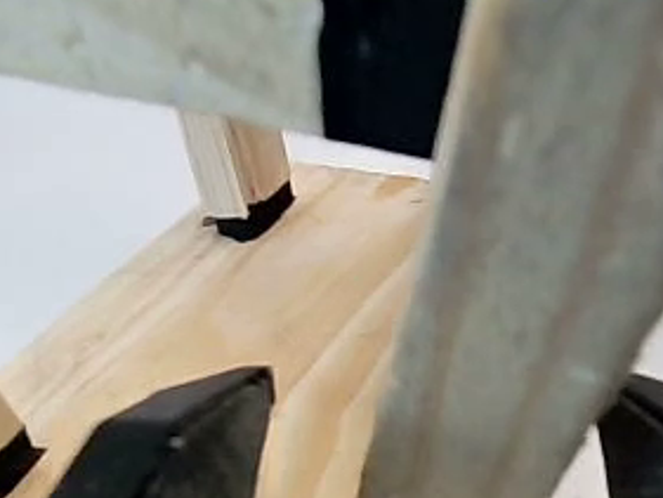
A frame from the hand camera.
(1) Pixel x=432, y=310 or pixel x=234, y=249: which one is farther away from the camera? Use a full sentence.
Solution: Of pixel x=432, y=310 and pixel x=234, y=249, the one sitting further away is pixel x=234, y=249.
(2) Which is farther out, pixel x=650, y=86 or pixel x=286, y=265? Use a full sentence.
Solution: Of pixel x=650, y=86 and pixel x=286, y=265, the more distant from the viewpoint is pixel x=286, y=265.
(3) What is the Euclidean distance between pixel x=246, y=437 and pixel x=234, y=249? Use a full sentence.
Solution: The distance separating pixel x=246, y=437 and pixel x=234, y=249 is roughly 15.6 centimetres.
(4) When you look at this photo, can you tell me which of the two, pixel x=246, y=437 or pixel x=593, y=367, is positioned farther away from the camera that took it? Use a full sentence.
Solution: Ranking pixel x=246, y=437 and pixel x=593, y=367 by depth, the farther comes out as pixel x=246, y=437.
